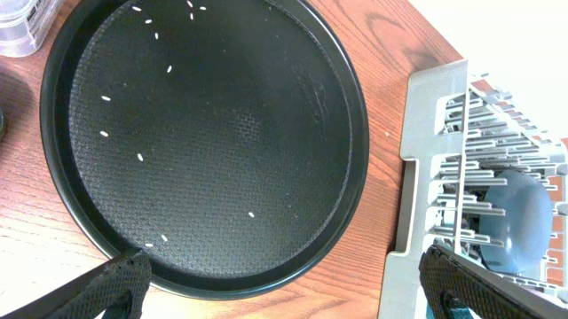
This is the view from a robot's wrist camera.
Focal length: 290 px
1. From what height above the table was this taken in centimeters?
29.6cm.
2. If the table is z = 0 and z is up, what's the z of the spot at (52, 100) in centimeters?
1.5cm.
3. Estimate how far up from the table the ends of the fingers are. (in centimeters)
21.4cm.
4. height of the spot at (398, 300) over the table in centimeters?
3.4cm.
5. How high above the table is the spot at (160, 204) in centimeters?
0.0cm.
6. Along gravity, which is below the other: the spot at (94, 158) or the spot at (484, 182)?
The spot at (94, 158).
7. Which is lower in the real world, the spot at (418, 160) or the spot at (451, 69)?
The spot at (418, 160).
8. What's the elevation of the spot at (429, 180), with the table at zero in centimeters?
5.5cm.
